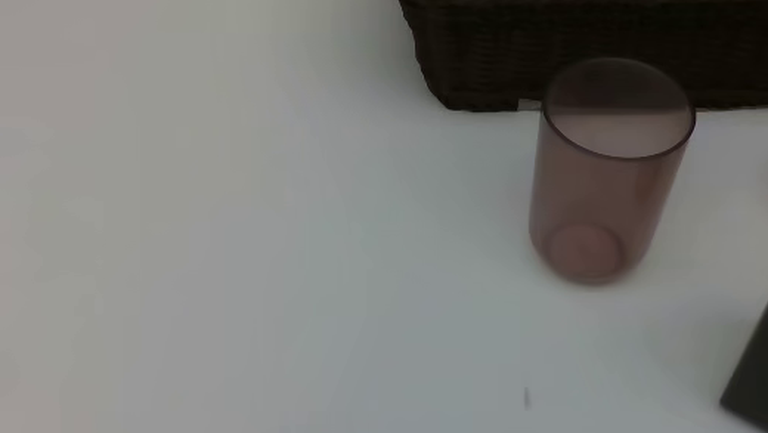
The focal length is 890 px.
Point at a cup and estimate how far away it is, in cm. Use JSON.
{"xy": [607, 172], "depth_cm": 38.5}
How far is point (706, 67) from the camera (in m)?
0.498
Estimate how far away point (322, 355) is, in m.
0.426
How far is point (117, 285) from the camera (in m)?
0.440
